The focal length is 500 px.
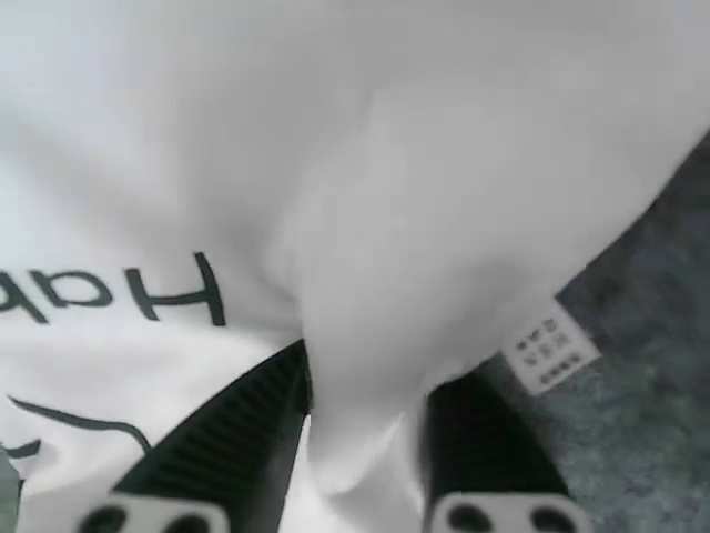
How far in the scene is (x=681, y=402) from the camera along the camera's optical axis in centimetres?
11.3

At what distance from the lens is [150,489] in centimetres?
10.6

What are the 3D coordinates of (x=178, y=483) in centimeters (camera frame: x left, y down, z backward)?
(4.0, 4.6, -10.8)

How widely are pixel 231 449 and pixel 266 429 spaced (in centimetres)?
1.1

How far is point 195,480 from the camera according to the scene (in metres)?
0.109

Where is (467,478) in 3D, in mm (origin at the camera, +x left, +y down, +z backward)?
(-23, 47, -113)

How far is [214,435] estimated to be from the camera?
0.397 feet

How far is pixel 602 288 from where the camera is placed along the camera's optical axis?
0.338 feet

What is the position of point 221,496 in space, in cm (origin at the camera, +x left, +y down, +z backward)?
(3.1, 4.9, -10.7)

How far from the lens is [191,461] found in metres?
0.113

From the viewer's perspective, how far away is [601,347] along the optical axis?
108 millimetres

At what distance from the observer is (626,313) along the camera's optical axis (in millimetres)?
104

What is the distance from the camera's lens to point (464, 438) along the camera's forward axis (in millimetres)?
125
